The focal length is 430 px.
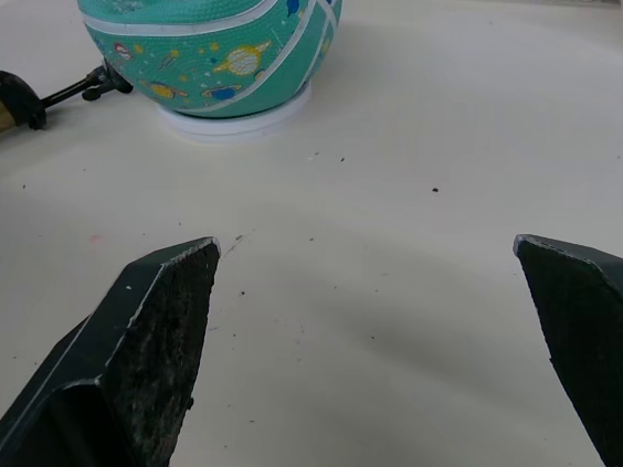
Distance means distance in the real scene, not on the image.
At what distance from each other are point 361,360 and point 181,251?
96 millimetres

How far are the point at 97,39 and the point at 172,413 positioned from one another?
250 mm

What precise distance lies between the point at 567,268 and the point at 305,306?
11.8 centimetres

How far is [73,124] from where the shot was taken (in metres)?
0.32

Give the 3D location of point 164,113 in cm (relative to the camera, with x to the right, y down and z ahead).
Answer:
(-10.4, -8.5, 30.5)

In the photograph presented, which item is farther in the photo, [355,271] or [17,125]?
[17,125]

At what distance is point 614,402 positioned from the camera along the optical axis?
0.07 metres

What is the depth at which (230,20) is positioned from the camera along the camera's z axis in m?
0.22

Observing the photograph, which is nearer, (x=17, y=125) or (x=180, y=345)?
(x=180, y=345)

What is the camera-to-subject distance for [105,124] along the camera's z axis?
1.037ft

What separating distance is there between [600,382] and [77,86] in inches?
15.08

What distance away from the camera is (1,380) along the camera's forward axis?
179 millimetres

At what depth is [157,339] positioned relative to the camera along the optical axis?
71 mm

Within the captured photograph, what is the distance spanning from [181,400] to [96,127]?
0.954ft

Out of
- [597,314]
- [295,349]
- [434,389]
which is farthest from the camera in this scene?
[295,349]

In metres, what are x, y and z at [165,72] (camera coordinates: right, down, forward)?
(-0.083, -0.091, 0.243)

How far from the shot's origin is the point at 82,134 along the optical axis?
0.31m

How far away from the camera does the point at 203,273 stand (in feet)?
0.30

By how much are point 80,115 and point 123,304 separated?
0.32 meters

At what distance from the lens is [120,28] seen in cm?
23.0

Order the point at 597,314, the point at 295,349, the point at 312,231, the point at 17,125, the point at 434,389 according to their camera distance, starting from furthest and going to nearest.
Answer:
the point at 17,125 → the point at 312,231 → the point at 295,349 → the point at 434,389 → the point at 597,314

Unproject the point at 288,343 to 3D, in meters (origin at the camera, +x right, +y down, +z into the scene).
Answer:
(-0.009, 0.043, 0.169)

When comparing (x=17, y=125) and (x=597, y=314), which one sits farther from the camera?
(x=17, y=125)
